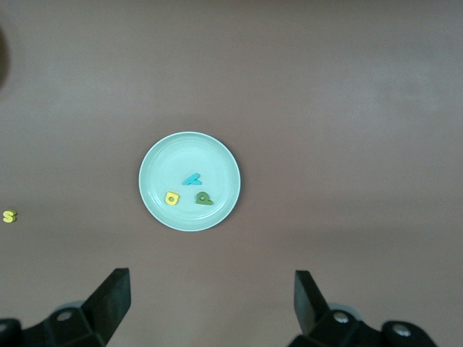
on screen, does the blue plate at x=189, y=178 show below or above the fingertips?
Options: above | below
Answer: above
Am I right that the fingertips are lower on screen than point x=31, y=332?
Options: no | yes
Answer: no
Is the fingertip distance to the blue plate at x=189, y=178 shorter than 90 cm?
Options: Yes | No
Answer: Yes
